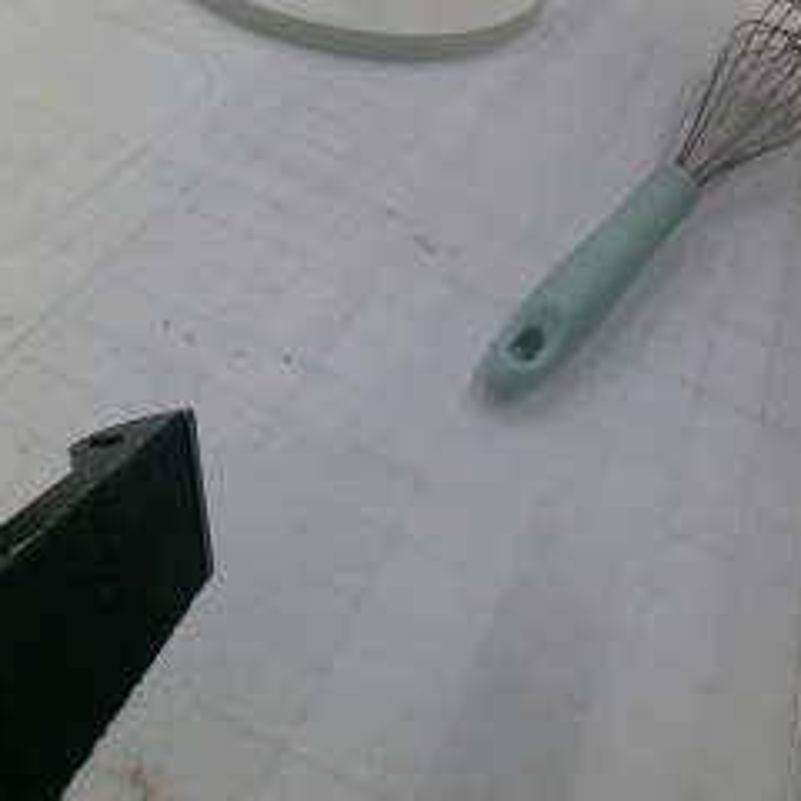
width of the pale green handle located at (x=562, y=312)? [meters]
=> 0.023 m.
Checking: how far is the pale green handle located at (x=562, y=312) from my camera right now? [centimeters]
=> 23.5 cm.
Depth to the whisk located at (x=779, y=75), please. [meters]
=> 0.417 m.
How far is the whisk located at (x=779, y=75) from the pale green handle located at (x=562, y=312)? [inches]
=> 11.1 in.
